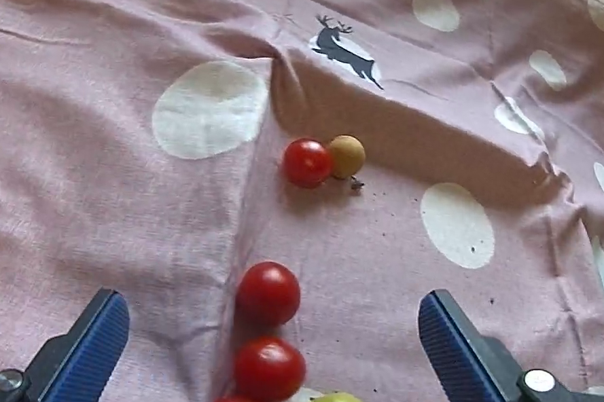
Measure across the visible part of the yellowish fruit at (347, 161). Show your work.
Physical size ≈ 2.5 cm
Edge pixels: (343, 135), (350, 176)
Apparent size = √((350 - 343)² + (176 - 135)²) = 42 px
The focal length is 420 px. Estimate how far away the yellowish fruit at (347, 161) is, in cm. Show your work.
Depth = focal length × physical size / apparent size = 420 × 2.5 / 42 = 25.0 cm
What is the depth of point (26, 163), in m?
0.182
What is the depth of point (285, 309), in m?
0.170
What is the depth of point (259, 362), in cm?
14.8
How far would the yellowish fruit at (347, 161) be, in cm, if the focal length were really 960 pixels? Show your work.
Depth = focal length × physical size / apparent size = 960 × 2.5 / 42 = 57.1 cm
